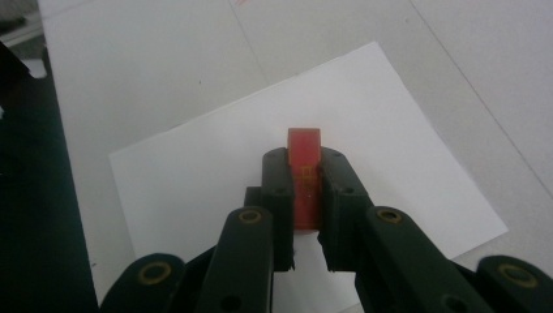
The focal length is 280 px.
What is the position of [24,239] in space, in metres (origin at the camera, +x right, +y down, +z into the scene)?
(-0.136, 0.045, 0.152)

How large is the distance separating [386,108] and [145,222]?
0.414 feet

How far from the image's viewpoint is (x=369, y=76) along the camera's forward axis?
0.143 metres

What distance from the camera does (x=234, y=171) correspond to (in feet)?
0.440

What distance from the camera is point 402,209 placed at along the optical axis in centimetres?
12.4

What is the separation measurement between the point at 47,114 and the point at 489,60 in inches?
11.81

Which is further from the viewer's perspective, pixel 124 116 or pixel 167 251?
pixel 124 116

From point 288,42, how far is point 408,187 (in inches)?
3.76

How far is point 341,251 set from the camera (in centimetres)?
7.6

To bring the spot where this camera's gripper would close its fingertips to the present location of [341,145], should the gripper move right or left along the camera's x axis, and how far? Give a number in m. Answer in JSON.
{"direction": "right", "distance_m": 0.022}

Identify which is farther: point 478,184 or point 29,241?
point 29,241

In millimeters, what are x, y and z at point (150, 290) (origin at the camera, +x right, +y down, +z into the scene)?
(-23, 25, 52)

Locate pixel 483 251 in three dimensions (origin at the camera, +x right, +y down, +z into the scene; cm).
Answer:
(8.7, 4.0, 11.7)

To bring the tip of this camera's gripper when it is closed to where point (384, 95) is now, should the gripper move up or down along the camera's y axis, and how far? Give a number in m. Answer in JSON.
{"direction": "up", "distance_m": 0.036}

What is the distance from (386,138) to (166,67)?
12.0 cm

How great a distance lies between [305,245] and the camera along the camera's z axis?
4.83 inches

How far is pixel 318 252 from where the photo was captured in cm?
12.2

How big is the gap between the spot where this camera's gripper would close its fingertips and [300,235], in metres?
0.030

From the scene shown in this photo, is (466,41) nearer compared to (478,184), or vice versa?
(478,184)

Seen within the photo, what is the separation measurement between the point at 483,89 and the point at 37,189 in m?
0.260

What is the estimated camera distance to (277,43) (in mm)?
153

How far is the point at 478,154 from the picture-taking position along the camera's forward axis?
0.423 feet

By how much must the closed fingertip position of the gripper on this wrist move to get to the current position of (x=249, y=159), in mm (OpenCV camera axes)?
(-21, -5, 23)

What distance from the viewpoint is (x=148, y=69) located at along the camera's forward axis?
0.154 metres

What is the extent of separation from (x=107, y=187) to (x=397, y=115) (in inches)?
5.68
